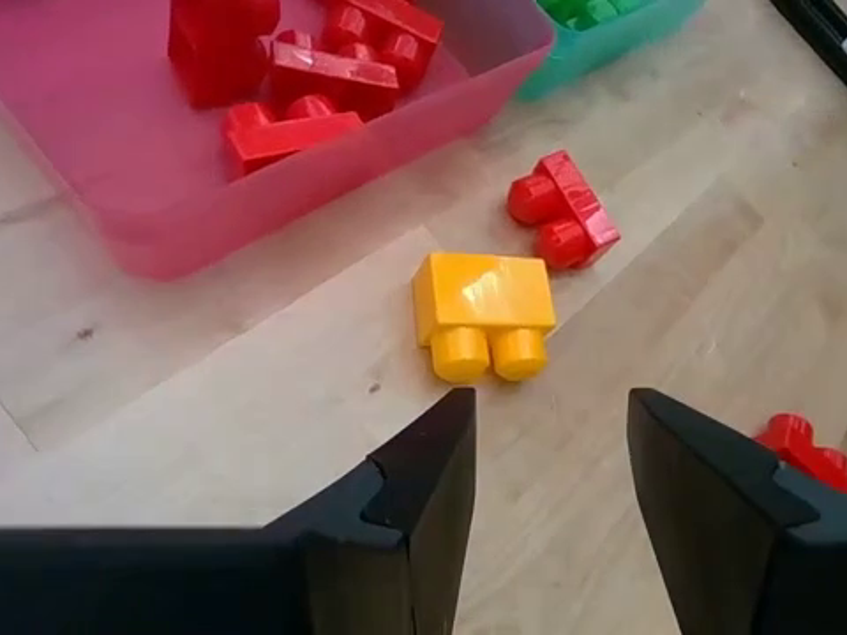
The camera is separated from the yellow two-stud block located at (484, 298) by 28cm.
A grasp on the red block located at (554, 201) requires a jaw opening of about 4cm.
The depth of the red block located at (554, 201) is 33cm.
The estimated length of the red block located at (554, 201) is 6cm.
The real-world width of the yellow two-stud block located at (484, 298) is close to 7cm.
